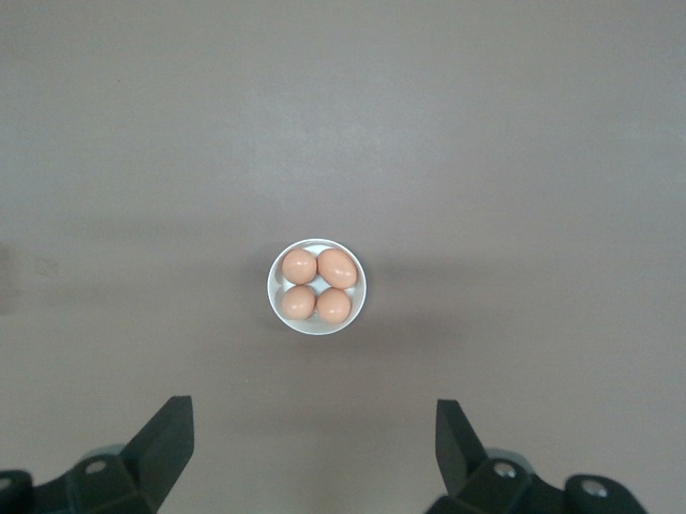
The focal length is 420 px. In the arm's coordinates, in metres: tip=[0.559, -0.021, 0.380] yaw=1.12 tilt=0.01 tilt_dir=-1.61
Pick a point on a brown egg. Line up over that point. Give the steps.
Brown egg: at (337, 268)
Going straight down, the gripper lands at: (336, 274)
Error right in the image ≈ 0.001 m
Error up in the image ≈ 0.008 m
Image right, in the arm's axes = (cos(yaw), sin(yaw)) = (cos(1.12), sin(1.12)) = (0.436, 0.900)
Image up, in the arm's axes = (-sin(yaw), cos(yaw)) = (-0.900, 0.436)
Move = error right * image right + error up * image up = 0.001 * (0.436, 0.900) + 0.008 * (-0.900, 0.436) = (-0.007, 0.004) m
New position = tip + move = (0.559, -0.021) + (-0.007, 0.004) = (0.552, -0.017) m
Distance to move = sqrt((-0.007)^2 + 0.004^2) = 0.008 m
Lined up to begin with (within 0.02 m)? 0.008 < 0.02, so yes
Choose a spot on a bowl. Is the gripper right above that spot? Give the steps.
Bowl: at (313, 326)
Going straight down, the gripper lands at: (336, 274)
Error right in the image ≈ -0.029 m
Error up in the image ≈ -0.065 m
Image right, in the arm's axes = (cos(yaw), sin(yaw)) = (cos(1.12), sin(1.12)) = (0.436, 0.900)
Image up, in the arm's axes = (-sin(yaw), cos(yaw)) = (-0.900, 0.436)
Move = error right * image right + error up * image up = -0.029 * (0.436, 0.900) + (-0.065) * (-0.900, 0.436) = (0.046, -0.054) m
New position = tip + move = (0.559, -0.021) + (0.046, -0.054) = (0.605, -0.075) m
Distance to move = sqrt(0.046^2 + (-0.054)^2) = 0.071 m
Lined up (within 0.02 m)? 0.071 >= 0.02, so no
